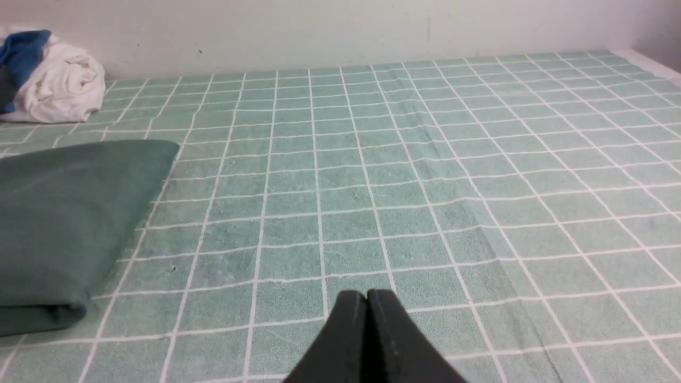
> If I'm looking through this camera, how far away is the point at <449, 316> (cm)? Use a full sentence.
In camera coordinates, the point at <449, 316> has a depth of 31.4 centimeters.
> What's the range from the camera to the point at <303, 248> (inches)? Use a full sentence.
Relative to the camera, the point at <303, 248> sits at a depth of 15.0 inches.
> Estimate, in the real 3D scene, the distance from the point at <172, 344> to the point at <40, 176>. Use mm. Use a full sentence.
The distance separating the point at <172, 344> and the point at <40, 176> is roughly 190 millimeters.
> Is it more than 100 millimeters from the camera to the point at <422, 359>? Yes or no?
no
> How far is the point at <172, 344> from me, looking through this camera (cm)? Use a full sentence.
The z-distance from the camera to the point at <172, 344> is 30.5 centimeters.
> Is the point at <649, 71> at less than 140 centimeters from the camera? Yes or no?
yes
